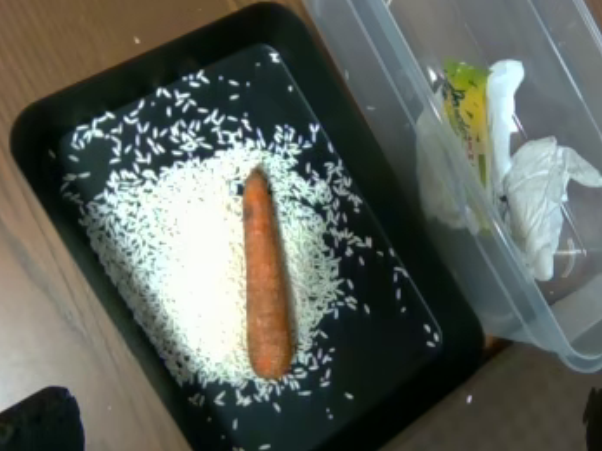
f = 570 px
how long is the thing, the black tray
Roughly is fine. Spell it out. Eleven inches.
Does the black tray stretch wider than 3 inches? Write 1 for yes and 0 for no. 1
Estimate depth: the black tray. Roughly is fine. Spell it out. Fifteen inches.
